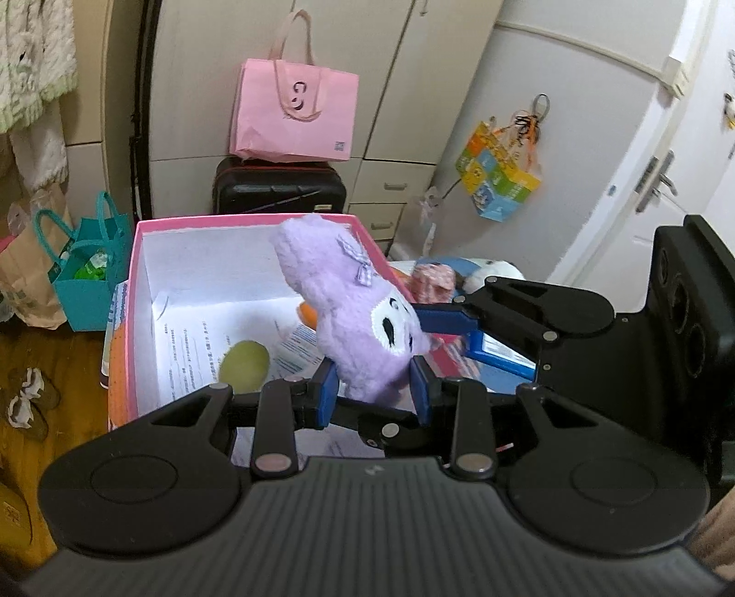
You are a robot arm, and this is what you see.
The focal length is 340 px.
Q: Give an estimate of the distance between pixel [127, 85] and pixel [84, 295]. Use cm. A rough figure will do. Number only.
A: 69
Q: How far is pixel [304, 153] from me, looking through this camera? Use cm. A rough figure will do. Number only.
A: 84
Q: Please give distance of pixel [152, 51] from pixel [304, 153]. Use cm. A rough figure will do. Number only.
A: 52
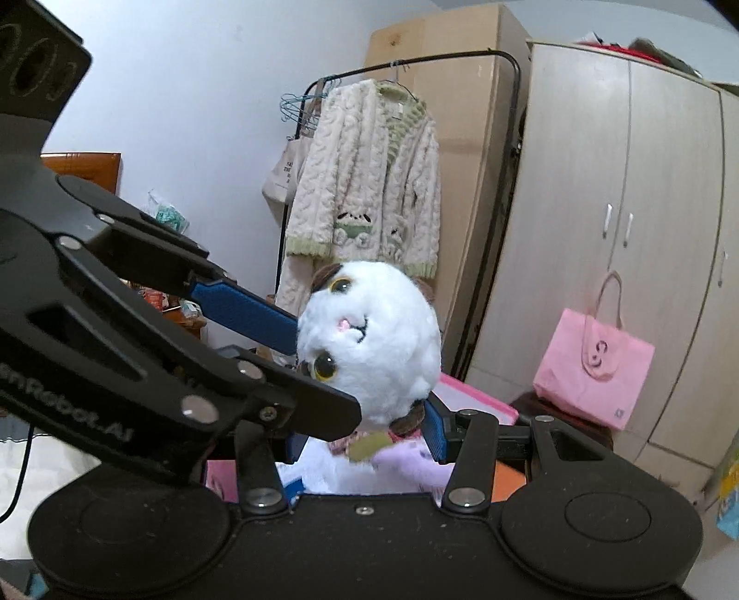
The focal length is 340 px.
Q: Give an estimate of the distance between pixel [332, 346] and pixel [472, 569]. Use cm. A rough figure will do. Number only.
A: 10
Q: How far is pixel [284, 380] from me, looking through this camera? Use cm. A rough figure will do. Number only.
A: 9
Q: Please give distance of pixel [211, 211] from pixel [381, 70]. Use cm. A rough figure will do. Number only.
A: 90
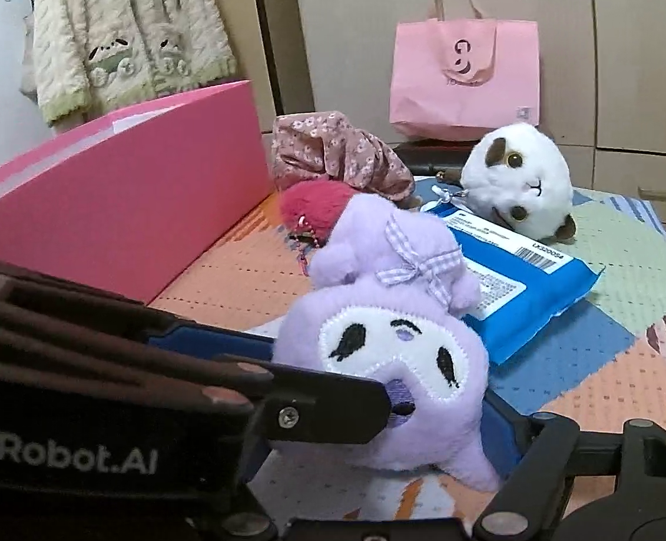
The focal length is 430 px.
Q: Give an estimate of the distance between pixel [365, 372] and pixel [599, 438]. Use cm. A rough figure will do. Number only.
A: 6
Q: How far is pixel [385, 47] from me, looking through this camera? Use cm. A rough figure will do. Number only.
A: 95
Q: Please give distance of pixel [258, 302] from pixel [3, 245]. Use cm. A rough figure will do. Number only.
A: 15
